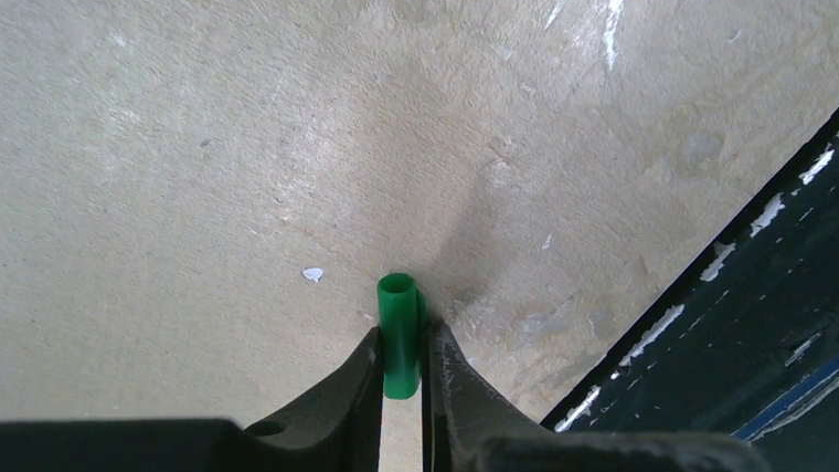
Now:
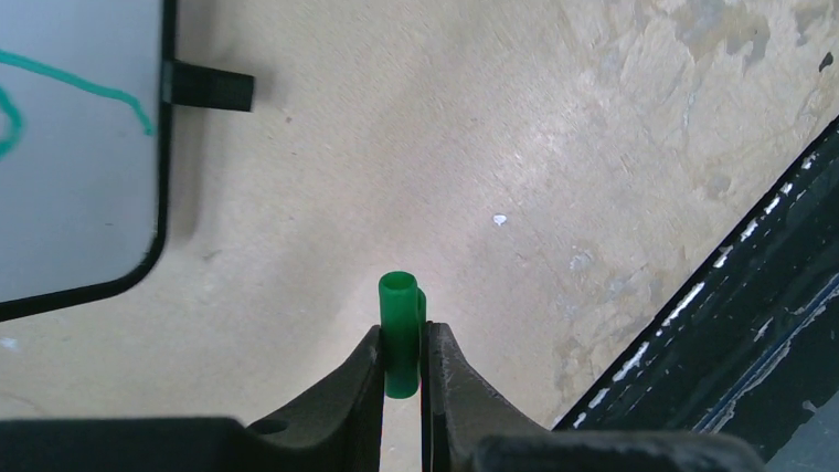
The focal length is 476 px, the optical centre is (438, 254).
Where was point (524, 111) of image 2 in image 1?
[283, 108]
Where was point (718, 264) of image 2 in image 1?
[708, 276]
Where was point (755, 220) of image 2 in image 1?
[780, 198]
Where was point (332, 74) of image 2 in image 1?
out of view
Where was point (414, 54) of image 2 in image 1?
[51, 61]
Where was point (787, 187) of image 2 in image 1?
out of view
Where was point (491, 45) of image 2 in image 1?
[172, 7]
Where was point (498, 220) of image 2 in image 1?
[312, 275]
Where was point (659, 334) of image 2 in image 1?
[615, 377]
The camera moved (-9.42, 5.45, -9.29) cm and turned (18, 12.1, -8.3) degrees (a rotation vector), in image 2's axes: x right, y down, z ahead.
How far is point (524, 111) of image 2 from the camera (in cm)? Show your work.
Same point in image 1: (283, 108)
Lens distortion: small
With the camera's turn undone = (283, 108) rotated by (-18, -12.1, 8.3) degrees = (187, 227)
Parallax in x = 187 - 524 = -337 px
Pixels from centre = 187 - 438 = -251 px
Depth = (focal length × move right - pixels from centre × move ahead) / parallax = (476 × (-9.42) - (-251) × (-9.29)) / (-337) = (-4483.92 - 2331.79) / (-337) = -6815.71 / (-337) = 20.2 cm
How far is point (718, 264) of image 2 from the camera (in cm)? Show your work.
Same point in image 1: (708, 276)
Lens distortion: small
With the camera's turn undone = (708, 276) rotated by (-18, -12.1, 8.3) degrees = (586, 456)
Parallax in y = 456 - 264 = 192 px
Pixels from centre = 456 - 254 = 202 px
Depth = (focal length × move down - pixels from centre × move ahead) / parallax = (476 × 5.45 - 202 × (-9.29)) / 192 = (2594.2 - (-1876.58)) / 192 = 4470.78 / 192 = 23.3 cm
